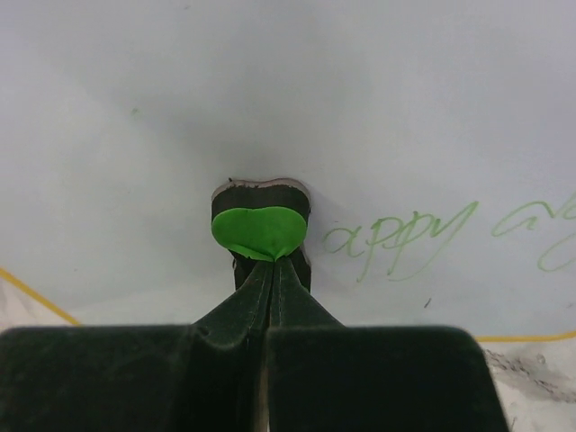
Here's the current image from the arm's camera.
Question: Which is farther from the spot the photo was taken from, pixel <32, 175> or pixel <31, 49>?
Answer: It's pixel <32, 175>.

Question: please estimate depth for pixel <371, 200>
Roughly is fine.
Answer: It's about 14 centimeters away.

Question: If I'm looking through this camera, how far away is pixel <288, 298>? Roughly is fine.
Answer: Looks like 10 centimeters.

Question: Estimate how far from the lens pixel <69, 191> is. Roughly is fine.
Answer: I'd estimate 15 centimeters.

